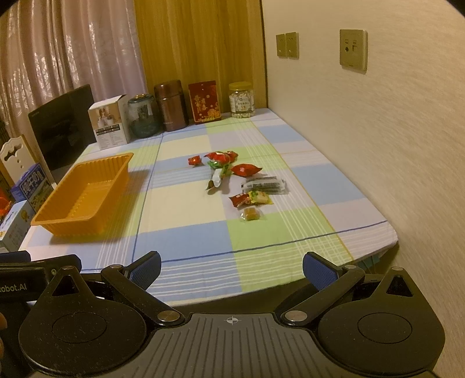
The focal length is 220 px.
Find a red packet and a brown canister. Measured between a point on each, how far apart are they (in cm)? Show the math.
Red packet: at (202, 93), depth ≈ 74.9 cm
Brown canister: at (168, 93), depth ≈ 72.3 cm
Difference in the image plane ≈ 12.7 cm
Depth difference = 74.9 − 72.3 = 2.6 cm
Total distance = √(difference in the image plane² + depth difference²) = √(12.7² + 2.6²) = 13.0 cm
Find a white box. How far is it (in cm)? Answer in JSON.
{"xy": [107, 114], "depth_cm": 68.0}
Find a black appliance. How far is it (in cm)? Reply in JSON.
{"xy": [62, 126], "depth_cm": 80.8}
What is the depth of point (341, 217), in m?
0.365
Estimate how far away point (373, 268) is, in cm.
33.8
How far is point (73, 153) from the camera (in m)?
0.915
